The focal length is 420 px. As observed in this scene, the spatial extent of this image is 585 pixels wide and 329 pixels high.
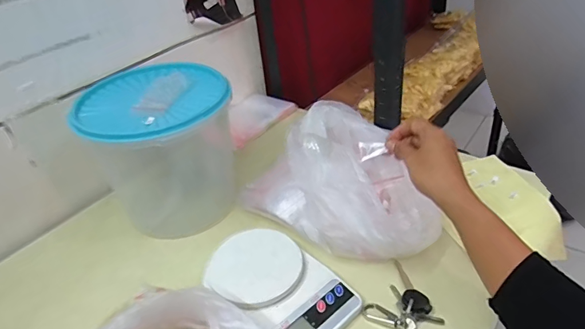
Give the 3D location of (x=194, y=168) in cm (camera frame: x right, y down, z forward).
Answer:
(-14.9, 0.6, 63.4)

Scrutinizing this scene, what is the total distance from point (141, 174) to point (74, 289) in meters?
0.175

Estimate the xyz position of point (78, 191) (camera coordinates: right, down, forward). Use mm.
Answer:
(-344, 44, 669)

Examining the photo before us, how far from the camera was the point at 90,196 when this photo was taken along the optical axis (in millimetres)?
685

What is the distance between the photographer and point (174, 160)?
619 millimetres

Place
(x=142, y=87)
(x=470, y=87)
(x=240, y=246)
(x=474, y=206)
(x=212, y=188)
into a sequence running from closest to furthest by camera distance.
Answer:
1. (x=474, y=206)
2. (x=240, y=246)
3. (x=142, y=87)
4. (x=212, y=188)
5. (x=470, y=87)

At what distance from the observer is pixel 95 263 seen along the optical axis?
1.927 feet

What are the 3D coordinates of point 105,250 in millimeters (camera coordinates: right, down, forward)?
(-271, 125, 602)

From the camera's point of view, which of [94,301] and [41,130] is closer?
[94,301]

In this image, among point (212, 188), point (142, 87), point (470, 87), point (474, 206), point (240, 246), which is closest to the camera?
point (474, 206)

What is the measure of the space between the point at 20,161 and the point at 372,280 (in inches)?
20.42

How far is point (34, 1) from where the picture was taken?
54.7cm

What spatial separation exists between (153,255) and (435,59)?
74.2 cm

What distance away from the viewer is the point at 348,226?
523 mm

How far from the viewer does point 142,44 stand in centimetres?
68.7

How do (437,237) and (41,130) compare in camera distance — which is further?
(41,130)

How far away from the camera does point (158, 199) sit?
2.046ft

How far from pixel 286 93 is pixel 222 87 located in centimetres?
44.5

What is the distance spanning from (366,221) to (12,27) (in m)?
0.517

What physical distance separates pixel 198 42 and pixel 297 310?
20.51 inches

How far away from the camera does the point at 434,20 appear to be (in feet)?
4.512

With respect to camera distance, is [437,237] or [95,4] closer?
[437,237]

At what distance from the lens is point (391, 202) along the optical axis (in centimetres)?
59.5
